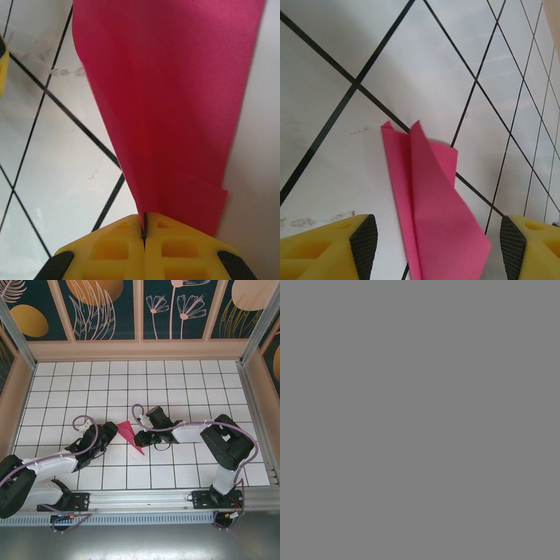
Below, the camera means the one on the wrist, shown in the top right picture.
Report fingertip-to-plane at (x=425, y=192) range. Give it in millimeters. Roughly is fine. 68 mm
